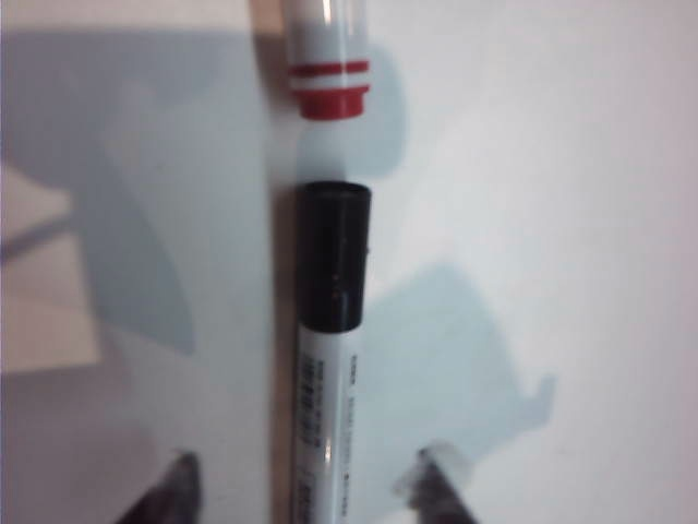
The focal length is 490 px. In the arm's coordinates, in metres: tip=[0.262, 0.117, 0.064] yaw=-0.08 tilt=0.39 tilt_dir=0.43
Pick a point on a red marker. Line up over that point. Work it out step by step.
Red marker: at (325, 30)
Where the gripper would land: (273, 351)
Gap right in the image ~ 0.011 m
Gap up in the image ~ 0.076 m
Image right, in the arm's axes = (cos(yaw), sin(yaw)) = (cos(-0.08), sin(-0.08)) = (0.997, -0.080)
Image up, in the arm's axes = (-sin(yaw), cos(yaw)) = (0.080, 0.997)
Move = gap right * image right + gap up * image up = 0.011 * (0.997, -0.080) + 0.076 * (0.080, 0.997) = (0.017, 0.075) m
Target = tip + move = (0.262, 0.117) + (0.017, 0.075) = (0.279, 0.192) m
Length of the move = sqrt(0.017**2 + 0.075**2) = 0.077 m
Lined up before moving (within 0.02 m)? 0.077 >= 0.02, so no
